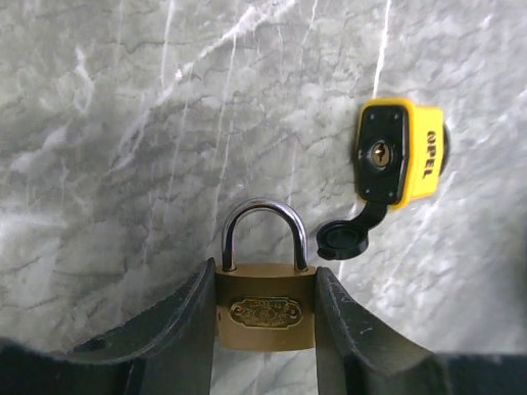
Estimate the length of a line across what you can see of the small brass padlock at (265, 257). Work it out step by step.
True size ≈ 5.5 cm
Edges: (265, 198), (265, 350)
Apparent size = 350 − 198 = 152 px
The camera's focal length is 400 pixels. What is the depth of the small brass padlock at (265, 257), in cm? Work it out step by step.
Depth = focal length × true size / apparent size = 400 × 5.5 / 152 = 14.5 cm
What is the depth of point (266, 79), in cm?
16.0
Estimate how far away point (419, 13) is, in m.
0.213
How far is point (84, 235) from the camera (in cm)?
12.6
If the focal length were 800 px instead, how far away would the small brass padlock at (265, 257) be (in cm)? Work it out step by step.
Depth = focal length × true size / apparent size = 800 × 5.5 / 152 = 28.9 cm
